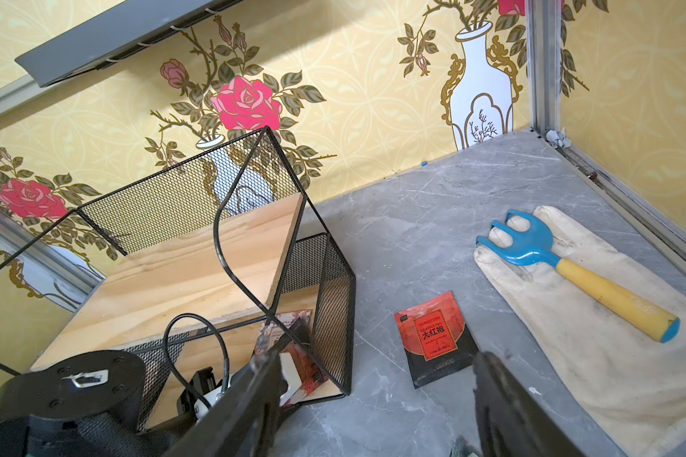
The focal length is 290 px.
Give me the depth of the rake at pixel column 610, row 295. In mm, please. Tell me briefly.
Looks like 288 mm.
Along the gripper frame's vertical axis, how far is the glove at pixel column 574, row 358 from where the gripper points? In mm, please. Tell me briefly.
You'd move 164 mm down.
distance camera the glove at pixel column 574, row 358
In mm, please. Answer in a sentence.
The glove at pixel column 574, row 358 sits about 280 mm away.
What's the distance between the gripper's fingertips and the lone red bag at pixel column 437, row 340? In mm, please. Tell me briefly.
That's about 270 mm.
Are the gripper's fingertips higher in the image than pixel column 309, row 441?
Yes.
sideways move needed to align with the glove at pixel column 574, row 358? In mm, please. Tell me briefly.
Something like 195 mm right.
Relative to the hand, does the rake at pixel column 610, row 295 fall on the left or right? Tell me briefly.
Right, no doubt.
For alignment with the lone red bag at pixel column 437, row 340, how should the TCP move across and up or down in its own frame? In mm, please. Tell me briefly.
Go 74 mm right and 195 mm down.
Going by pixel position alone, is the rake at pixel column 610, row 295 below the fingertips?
No.
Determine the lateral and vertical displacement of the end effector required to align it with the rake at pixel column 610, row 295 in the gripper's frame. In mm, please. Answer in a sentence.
It's 235 mm right and 118 mm down in the gripper's frame.
